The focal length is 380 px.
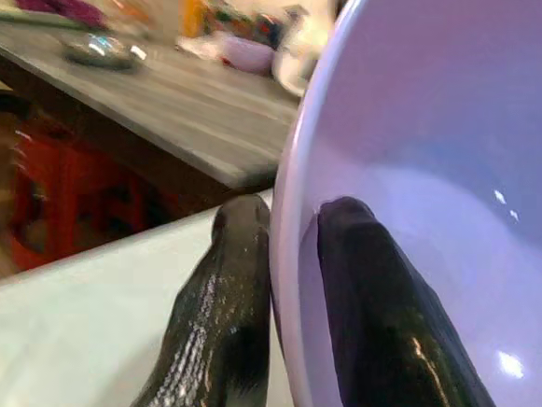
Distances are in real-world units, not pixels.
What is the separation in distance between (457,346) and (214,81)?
932 mm

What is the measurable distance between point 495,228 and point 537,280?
22mm

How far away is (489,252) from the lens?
13.0 centimetres

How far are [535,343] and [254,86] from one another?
36.21 inches

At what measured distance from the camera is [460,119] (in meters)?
0.118

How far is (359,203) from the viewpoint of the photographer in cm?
8.5

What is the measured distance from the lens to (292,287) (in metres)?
0.069

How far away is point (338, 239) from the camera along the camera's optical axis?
7.3 centimetres

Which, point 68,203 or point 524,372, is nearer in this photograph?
point 524,372

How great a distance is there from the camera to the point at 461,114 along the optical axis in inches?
4.60

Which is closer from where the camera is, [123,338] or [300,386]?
[300,386]

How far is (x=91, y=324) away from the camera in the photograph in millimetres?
182

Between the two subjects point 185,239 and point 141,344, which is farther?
point 185,239

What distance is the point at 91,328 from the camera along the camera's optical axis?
0.593 feet

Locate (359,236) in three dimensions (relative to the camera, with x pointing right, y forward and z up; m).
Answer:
(0.017, 0.071, -0.006)

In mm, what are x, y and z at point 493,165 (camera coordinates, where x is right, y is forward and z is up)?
(74, 126, 13)

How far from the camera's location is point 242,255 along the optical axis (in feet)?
0.223

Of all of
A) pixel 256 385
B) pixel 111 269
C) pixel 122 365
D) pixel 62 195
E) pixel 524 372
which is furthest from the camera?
pixel 62 195

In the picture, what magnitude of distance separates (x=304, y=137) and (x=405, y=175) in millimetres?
60

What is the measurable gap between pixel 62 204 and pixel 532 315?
962 millimetres

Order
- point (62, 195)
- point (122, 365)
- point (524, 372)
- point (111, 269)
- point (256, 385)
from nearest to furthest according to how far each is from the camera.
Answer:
1. point (256, 385)
2. point (524, 372)
3. point (122, 365)
4. point (111, 269)
5. point (62, 195)

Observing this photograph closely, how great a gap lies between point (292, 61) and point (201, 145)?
460 millimetres

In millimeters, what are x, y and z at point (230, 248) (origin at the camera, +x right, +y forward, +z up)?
(-7, 69, -8)
